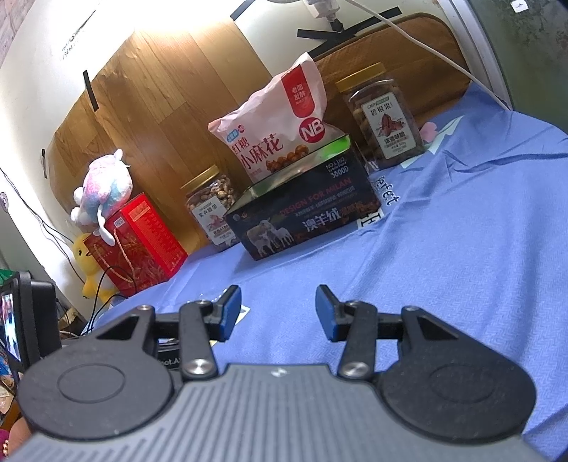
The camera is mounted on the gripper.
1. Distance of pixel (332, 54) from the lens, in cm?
About 39.9 cm from the camera.
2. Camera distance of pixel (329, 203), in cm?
I'd estimate 31.6 cm.
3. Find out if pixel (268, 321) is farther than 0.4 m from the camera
no
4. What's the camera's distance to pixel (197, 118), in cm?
Depth: 49.7 cm.
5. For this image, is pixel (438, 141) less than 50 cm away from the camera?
yes
